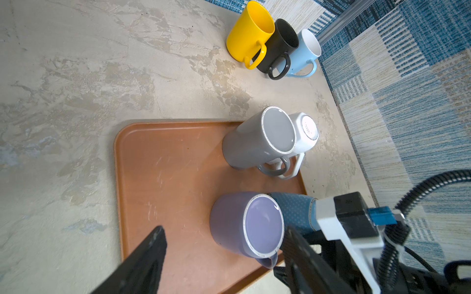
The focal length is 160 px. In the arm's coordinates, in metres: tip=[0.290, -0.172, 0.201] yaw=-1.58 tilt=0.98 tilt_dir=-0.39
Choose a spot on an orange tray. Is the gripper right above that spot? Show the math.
Orange tray: at (174, 172)
Where the gripper would land: (164, 226)
Error right in the picture ≈ 0.004 m
Error up in the picture ≈ 0.076 m
Picture right, in the arm's axes = (cos(yaw), sin(yaw)) = (cos(-1.58), sin(-1.58)) = (-0.009, -1.000)
Picture up, in the arm's axes = (-sin(yaw), cos(yaw)) = (1.000, -0.009)
Move = error right × picture right + error up × picture up = 0.004 × (-0.009, -1.000) + 0.076 × (1.000, -0.009) = (0.076, -0.005) m
Goal = tip + move = (0.290, -0.172) + (0.076, -0.005) = (0.366, -0.177) m
Distance to move = √(0.076² + (-0.005)²) = 0.076 m
Lined up (within 0.02 m)? 0.076 ≥ 0.02, so no
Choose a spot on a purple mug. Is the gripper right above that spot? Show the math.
Purple mug: at (246, 217)
Where the gripper would land: (164, 226)
Error right in the picture ≈ 0.084 m
Error up in the picture ≈ 0.010 m
Picture right, in the arm's axes = (cos(yaw), sin(yaw)) = (cos(-1.58), sin(-1.58)) = (-0.009, -1.000)
Picture up, in the arm's axes = (-sin(yaw), cos(yaw)) = (1.000, -0.009)
Move = error right × picture right + error up × picture up = 0.084 × (-0.009, -1.000) + 0.010 × (1.000, -0.009) = (0.009, -0.084) m
Goal = tip + move = (0.290, -0.172) + (0.009, -0.084) = (0.299, -0.256) m
Distance to move = √(0.009² + (-0.084)²) = 0.084 m
Lined up (within 0.02 m)? 0.084 ≥ 0.02, so no
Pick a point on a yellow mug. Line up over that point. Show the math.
Yellow mug: at (254, 27)
Where the gripper would land: (164, 226)
Error right in the picture ≈ 0.115 m
Error up in the picture ≈ 0.355 m
Picture right, in the arm's axes = (cos(yaw), sin(yaw)) = (cos(-1.58), sin(-1.58)) = (-0.009, -1.000)
Picture up, in the arm's axes = (-sin(yaw), cos(yaw)) = (1.000, -0.009)
Move = error right × picture right + error up × picture up = 0.115 × (-0.009, -1.000) + 0.355 × (1.000, -0.009) = (0.354, -0.118) m
Goal = tip + move = (0.290, -0.172) + (0.354, -0.118) = (0.644, -0.290) m
Distance to move = √(0.354² + (-0.118)²) = 0.373 m
Lined up already (within 0.02 m)? 0.373 ≥ 0.02, so no
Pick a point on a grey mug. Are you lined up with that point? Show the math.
Grey mug: at (262, 140)
Where the gripper would land: (164, 226)
Error right in the picture ≈ 0.101 m
Error up in the picture ≈ 0.106 m
Picture right, in the arm's axes = (cos(yaw), sin(yaw)) = (cos(-1.58), sin(-1.58)) = (-0.009, -1.000)
Picture up, in the arm's axes = (-sin(yaw), cos(yaw)) = (1.000, -0.009)
Move = error right × picture right + error up × picture up = 0.101 × (-0.009, -1.000) + 0.106 × (1.000, -0.009) = (0.105, -0.102) m
Goal = tip + move = (0.290, -0.172) + (0.105, -0.102) = (0.395, -0.274) m
Distance to move = √(0.105² + (-0.102)²) = 0.146 m
Lined up (within 0.02 m)? 0.146 ≥ 0.02, so no
